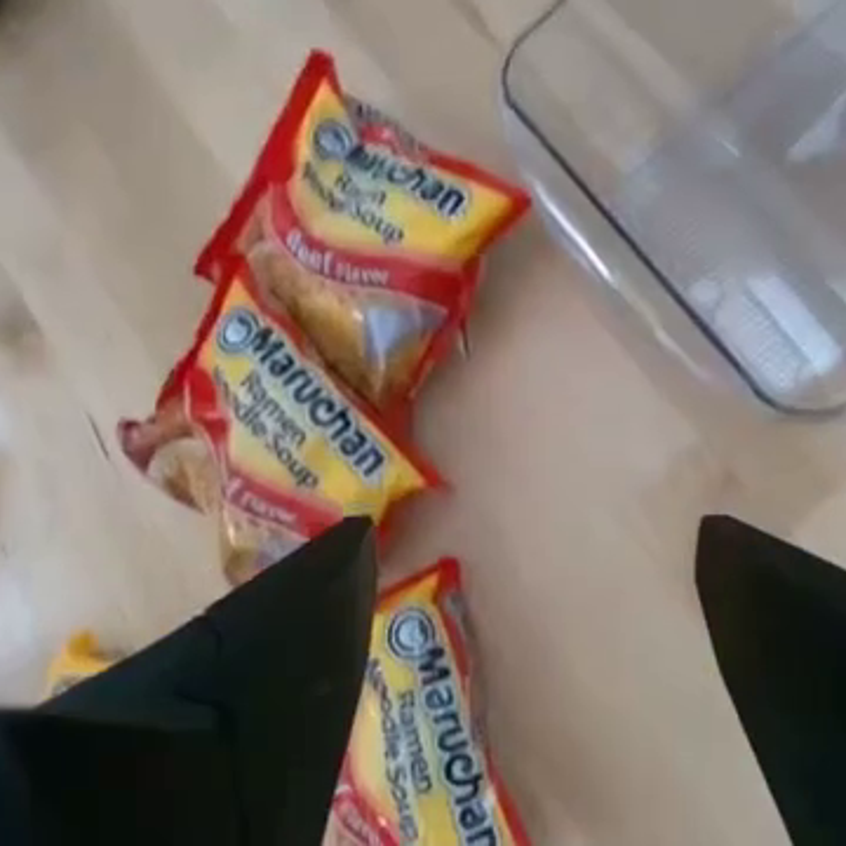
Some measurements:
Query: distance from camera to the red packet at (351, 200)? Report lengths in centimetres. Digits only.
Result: 32.7
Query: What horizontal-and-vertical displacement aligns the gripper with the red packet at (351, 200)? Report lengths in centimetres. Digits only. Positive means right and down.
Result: (-6.3, -2.9)
